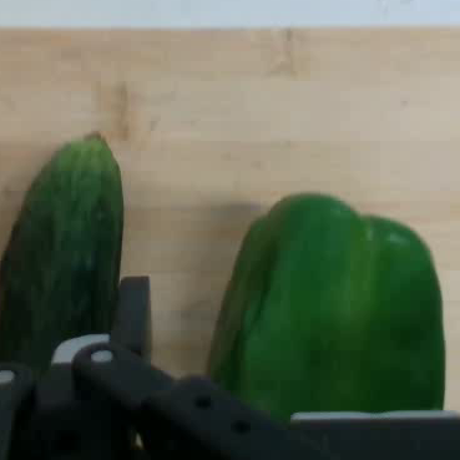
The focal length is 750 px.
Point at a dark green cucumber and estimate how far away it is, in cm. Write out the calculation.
Location: (60, 254)
Edge pixels: (9, 244), (118, 262)
Apparent size = sqrt((118 - 9)^2 + (262 - 244)^2) = 110 px
Physical size: about 3.5 cm
Depth = focal length * physical size / apparent size = 750 * 3.5 / 110 = 23.9 cm
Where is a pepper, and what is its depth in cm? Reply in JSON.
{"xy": [334, 311], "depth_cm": 20.7}
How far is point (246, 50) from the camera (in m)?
0.283
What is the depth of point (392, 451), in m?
0.110
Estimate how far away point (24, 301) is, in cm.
22.6
